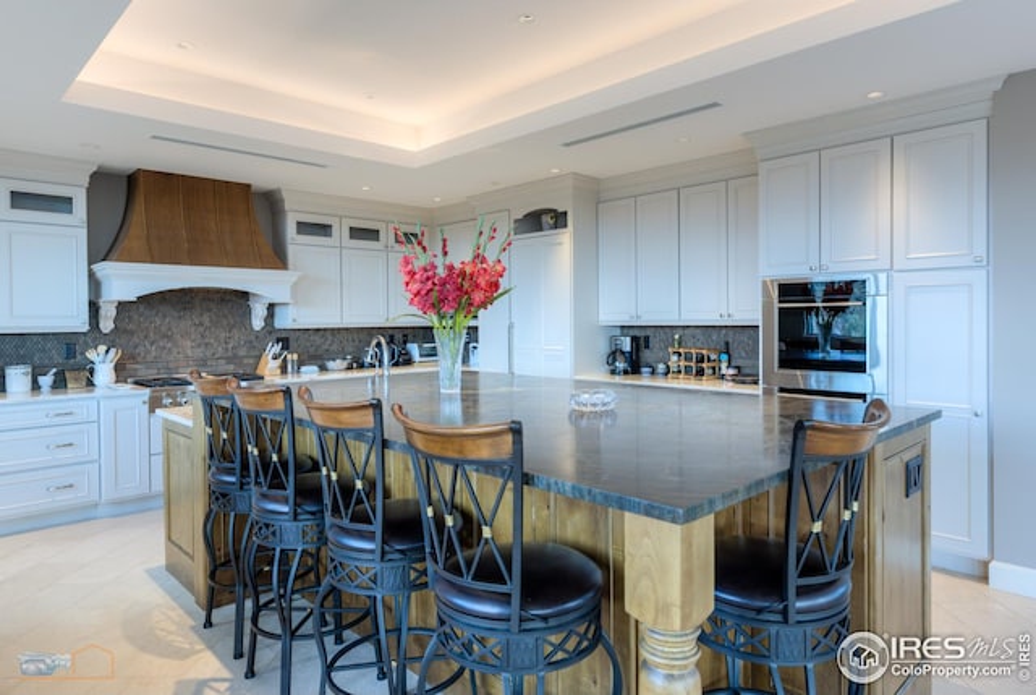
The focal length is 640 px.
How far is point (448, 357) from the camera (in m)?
2.90
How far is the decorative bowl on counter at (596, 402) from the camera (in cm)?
239.8
